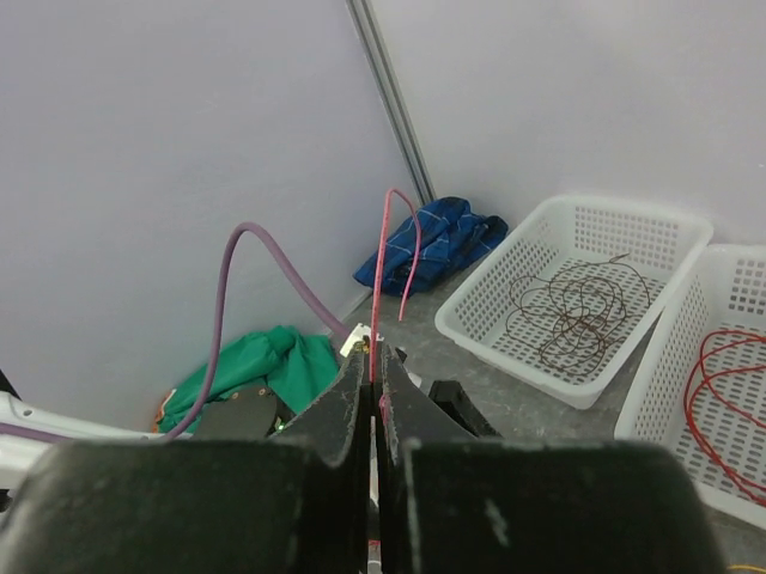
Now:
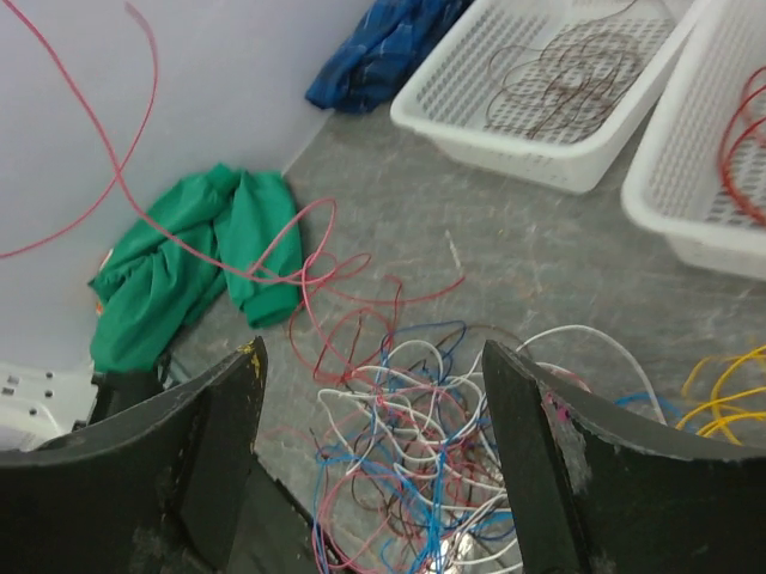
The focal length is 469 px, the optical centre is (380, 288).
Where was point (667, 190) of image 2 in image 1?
[646, 429]
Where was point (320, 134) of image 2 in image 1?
[361, 306]
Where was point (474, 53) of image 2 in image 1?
[499, 278]
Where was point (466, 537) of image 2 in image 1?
out of view
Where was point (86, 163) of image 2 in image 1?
[174, 317]
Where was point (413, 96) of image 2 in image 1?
[452, 309]
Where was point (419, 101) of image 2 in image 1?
[456, 313]
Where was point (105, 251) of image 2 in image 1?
[167, 391]
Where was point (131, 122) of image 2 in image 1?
[215, 288]
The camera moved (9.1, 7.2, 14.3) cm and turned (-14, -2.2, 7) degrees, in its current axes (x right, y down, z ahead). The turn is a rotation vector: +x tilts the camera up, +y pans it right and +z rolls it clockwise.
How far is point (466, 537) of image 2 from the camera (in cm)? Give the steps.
Match in image 1: out of view, so can't triangulate
Depth ≈ 37.8 cm
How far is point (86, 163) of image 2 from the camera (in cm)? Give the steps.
Match in image 1: (174, 317)
Lens distortion: small
Corrected for the turn = (174, 317) rotated by (14, 2.2, -7) degrees = (192, 226)
Disparity in x = 192 − 86 = 106 px
Pixels from centre = 192 − 380 = -188 px
Depth = (focal length × move right − pixels from centre × move ahead) ÷ disparity = (469 × 9.1 − (-188) × 14.3) ÷ 106 = (4267.9 − (-2688.4)) ÷ 106 = 6956.3 ÷ 106 = 65.6 cm
